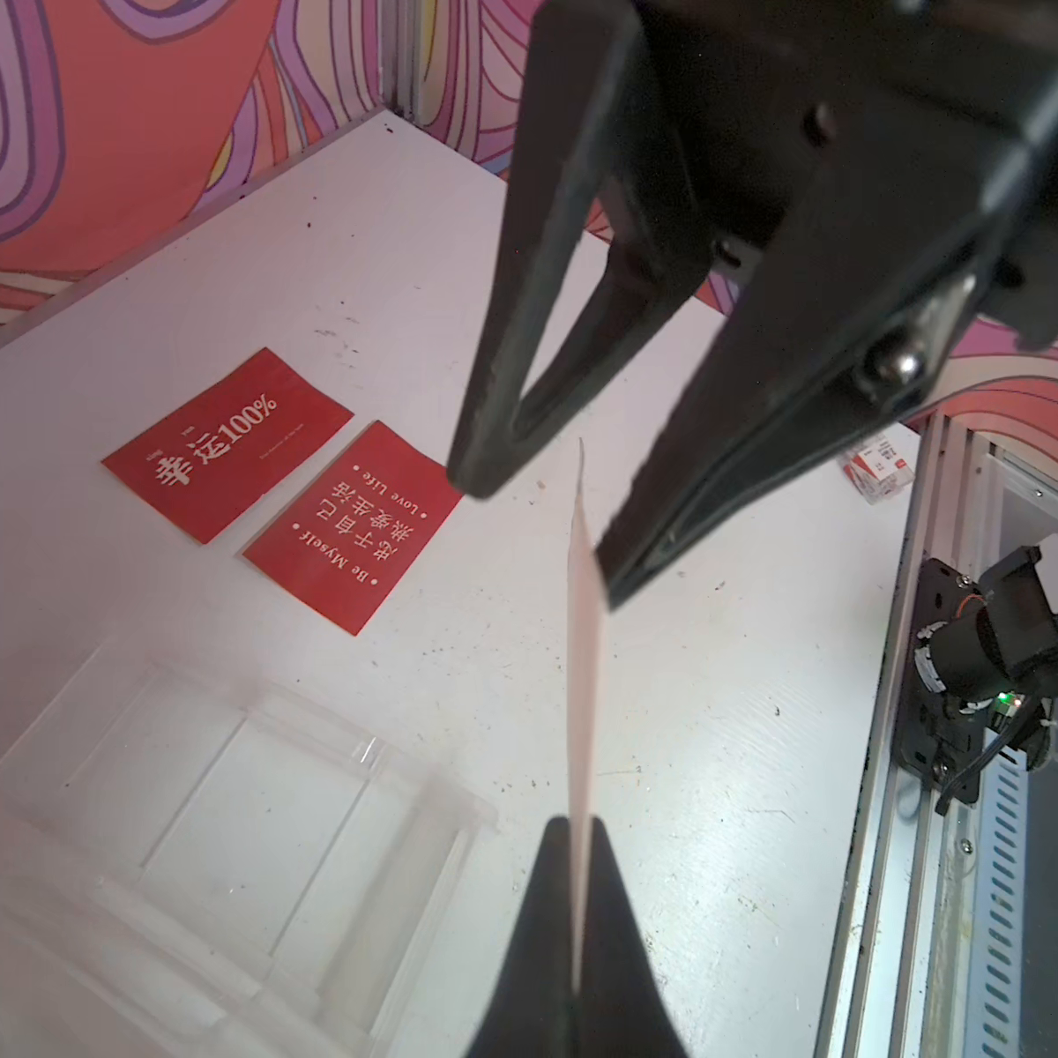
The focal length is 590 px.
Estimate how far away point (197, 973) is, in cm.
30.2
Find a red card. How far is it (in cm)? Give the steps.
Location: (242, 435)
Edges: (151, 505), (301, 379)
Apparent span = sqrt((301 - 151)^2 + (505 - 379)^2) = 196 px
True span ≈ 14.1 cm
Distance from the camera = focal length * true span / apparent span = 590 * 14.1 / 196 = 42.4 cm
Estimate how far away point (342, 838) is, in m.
0.346
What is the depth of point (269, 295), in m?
0.520
